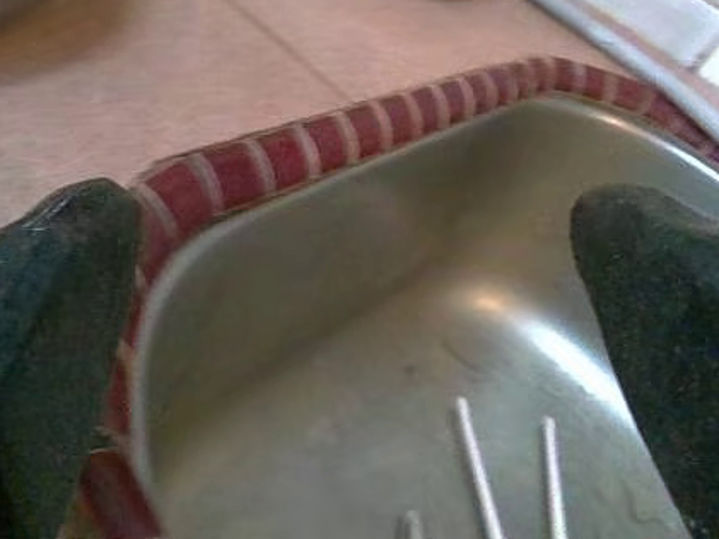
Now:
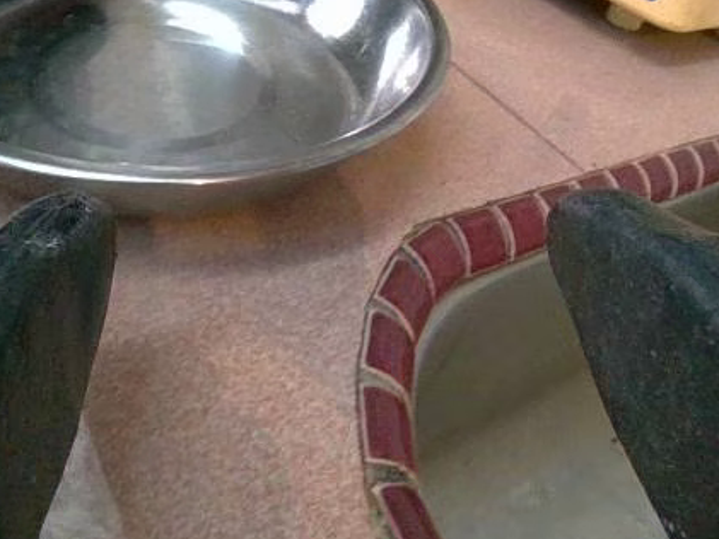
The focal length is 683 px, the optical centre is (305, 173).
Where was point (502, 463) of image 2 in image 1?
[299, 405]
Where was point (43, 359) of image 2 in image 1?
on the gripper
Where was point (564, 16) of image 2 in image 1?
out of view
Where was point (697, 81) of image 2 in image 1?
[473, 16]
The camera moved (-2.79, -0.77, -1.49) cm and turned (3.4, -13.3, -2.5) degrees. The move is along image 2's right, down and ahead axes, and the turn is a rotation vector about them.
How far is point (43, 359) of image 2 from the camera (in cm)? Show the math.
Match in image 1: it moves with the camera, so can't triangulate
Depth by eye ≈ 7.1 cm
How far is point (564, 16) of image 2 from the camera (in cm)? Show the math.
Match in image 1: out of view, so can't triangulate
Depth by eye ≈ 34.3 cm
